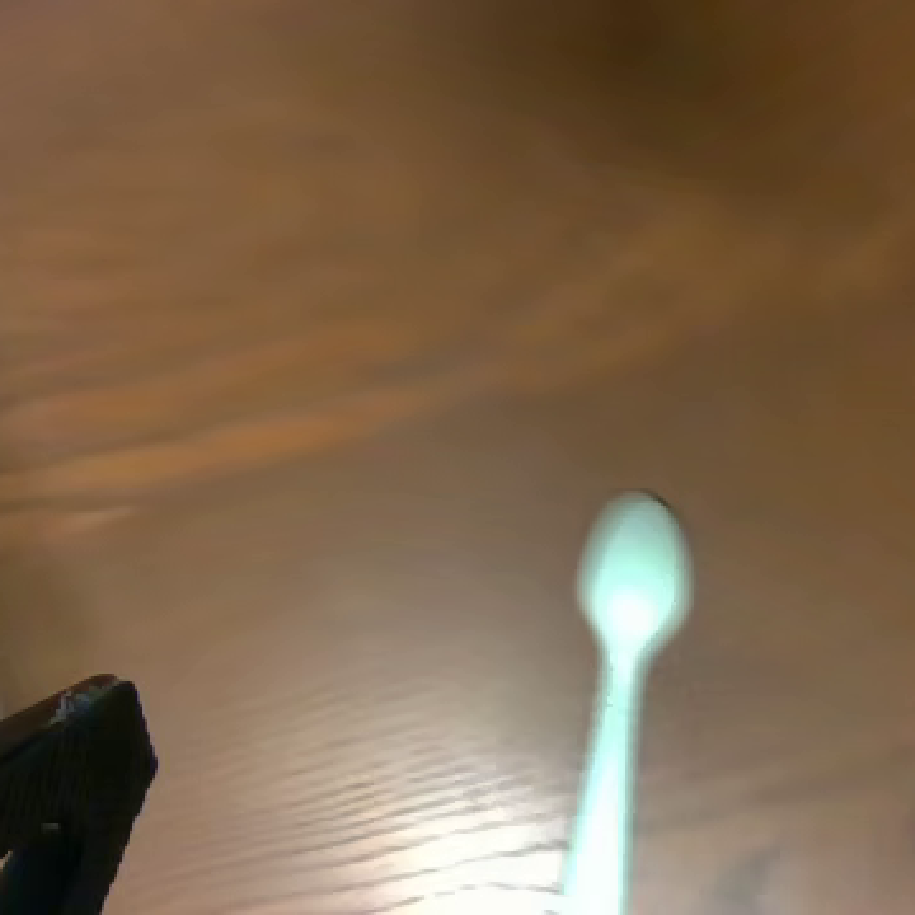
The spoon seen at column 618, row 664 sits 20 cm from the gripper's fingertips.
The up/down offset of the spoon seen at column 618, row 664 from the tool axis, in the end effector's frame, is 12 cm down.
